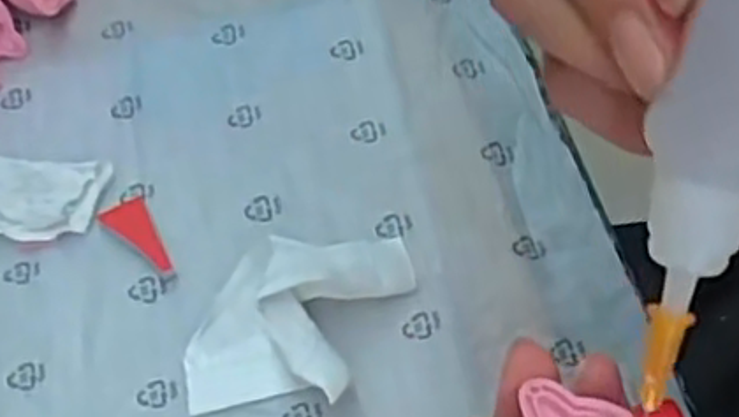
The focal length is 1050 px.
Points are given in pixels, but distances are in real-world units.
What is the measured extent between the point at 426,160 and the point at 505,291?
0.188 feet

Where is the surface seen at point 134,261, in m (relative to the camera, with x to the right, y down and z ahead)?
(-0.077, 0.017, 0.352)

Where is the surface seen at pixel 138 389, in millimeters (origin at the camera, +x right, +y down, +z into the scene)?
(-71, 56, 329)

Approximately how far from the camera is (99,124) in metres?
0.385

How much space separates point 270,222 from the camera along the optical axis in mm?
357

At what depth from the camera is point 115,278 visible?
0.351 metres

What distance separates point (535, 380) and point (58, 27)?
0.927ft

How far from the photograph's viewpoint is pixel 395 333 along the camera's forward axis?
327 mm

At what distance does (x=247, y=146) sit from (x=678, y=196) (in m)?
0.233

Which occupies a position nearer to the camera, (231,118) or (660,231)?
(660,231)

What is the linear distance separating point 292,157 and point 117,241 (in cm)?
6.5

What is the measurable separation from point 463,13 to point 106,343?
17.7 cm

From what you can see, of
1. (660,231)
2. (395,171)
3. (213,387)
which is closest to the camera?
(660,231)

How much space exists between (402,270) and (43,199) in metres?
0.129

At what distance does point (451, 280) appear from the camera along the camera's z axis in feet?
1.092

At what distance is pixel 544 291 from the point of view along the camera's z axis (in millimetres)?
331

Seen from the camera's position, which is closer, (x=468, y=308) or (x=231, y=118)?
(x=468, y=308)

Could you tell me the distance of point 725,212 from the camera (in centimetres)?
15.7

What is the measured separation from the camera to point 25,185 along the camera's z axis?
0.371 meters

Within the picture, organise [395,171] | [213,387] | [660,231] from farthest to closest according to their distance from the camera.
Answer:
[395,171] → [213,387] → [660,231]

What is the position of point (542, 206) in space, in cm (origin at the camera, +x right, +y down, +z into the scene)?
(5.8, -0.1, 35.0)

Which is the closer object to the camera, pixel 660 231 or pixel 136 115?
pixel 660 231

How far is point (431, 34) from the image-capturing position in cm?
39.2
